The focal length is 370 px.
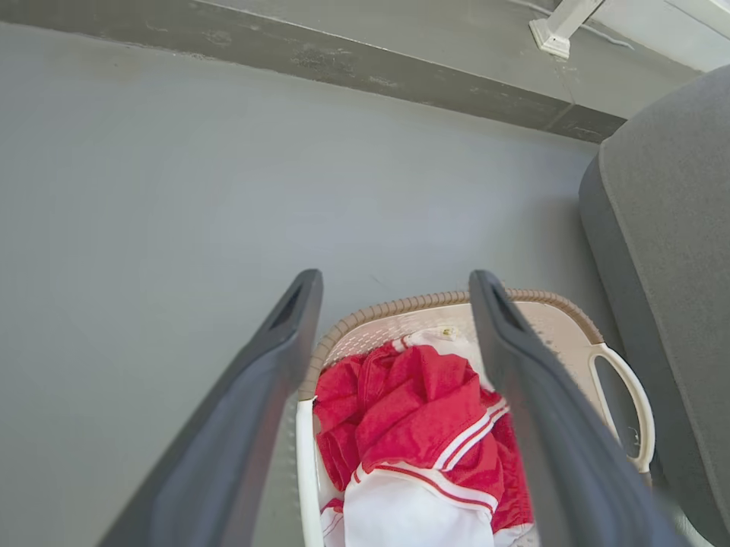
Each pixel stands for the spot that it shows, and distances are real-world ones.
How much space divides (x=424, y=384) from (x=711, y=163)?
38.7 centimetres

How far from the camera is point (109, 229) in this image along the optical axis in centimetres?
35.3

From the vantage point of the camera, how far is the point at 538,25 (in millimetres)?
630

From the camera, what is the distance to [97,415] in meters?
0.30

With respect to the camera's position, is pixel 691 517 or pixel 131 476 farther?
pixel 691 517

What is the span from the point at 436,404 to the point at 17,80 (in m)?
0.53

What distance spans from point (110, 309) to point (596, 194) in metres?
0.60

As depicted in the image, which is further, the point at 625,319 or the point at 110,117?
the point at 625,319

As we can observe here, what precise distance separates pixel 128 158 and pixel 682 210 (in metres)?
0.60

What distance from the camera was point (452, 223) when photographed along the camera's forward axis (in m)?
0.50

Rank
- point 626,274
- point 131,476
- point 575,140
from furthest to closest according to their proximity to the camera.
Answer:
1. point 575,140
2. point 626,274
3. point 131,476

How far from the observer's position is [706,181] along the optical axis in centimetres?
36.7

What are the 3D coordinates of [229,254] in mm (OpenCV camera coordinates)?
(-139, -19, 384)

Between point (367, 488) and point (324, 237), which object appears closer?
point (367, 488)

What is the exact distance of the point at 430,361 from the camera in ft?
1.13

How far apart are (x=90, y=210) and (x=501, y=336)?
406mm

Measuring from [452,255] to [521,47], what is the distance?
16.35 inches

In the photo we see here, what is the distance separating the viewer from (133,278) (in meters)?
0.35

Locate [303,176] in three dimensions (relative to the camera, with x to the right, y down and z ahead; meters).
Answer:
(-0.074, -0.117, 0.446)

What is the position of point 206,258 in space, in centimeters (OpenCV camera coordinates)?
(-15.8, -1.5, 37.5)

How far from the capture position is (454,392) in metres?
0.33

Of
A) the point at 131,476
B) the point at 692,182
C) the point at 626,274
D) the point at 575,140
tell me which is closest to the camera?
the point at 131,476

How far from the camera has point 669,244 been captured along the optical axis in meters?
0.40
